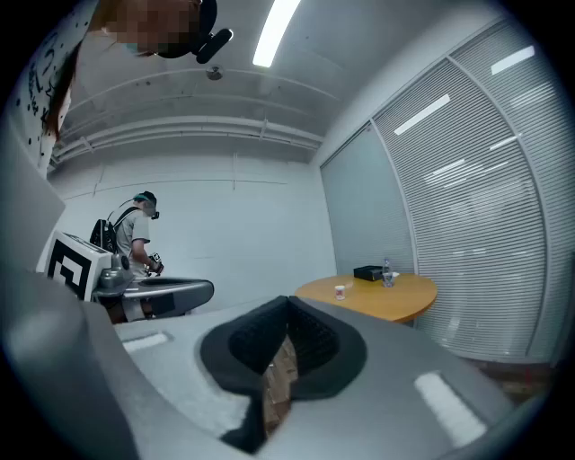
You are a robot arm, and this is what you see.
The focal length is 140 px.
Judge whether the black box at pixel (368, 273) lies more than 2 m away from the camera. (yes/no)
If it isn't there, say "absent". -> No.
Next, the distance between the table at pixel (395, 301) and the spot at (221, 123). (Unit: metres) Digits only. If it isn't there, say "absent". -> 2.48
